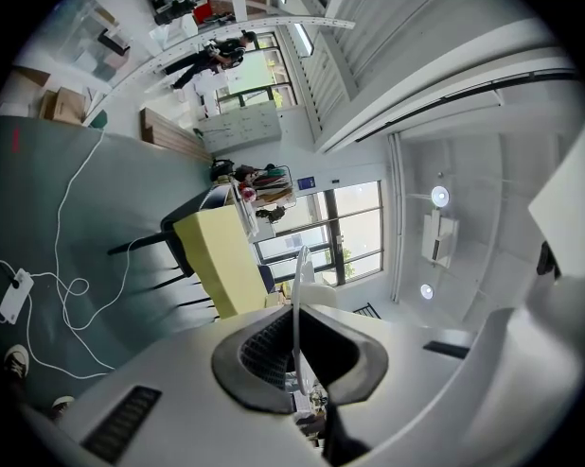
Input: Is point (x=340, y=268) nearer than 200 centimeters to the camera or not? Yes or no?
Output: No
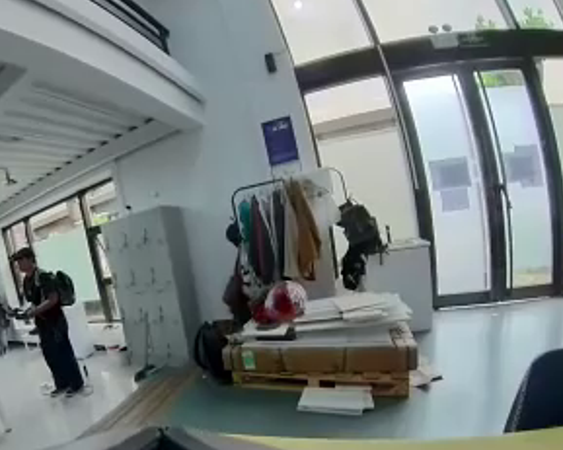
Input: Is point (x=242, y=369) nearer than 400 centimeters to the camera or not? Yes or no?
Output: Yes
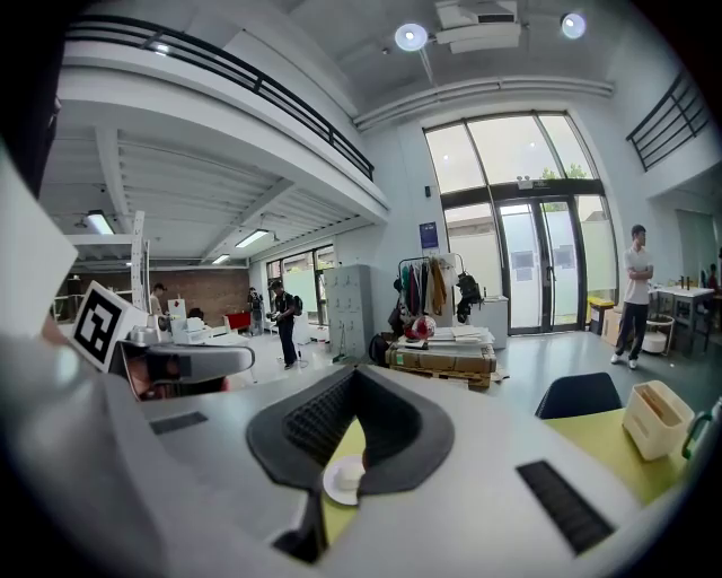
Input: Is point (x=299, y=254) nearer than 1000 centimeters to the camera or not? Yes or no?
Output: Yes
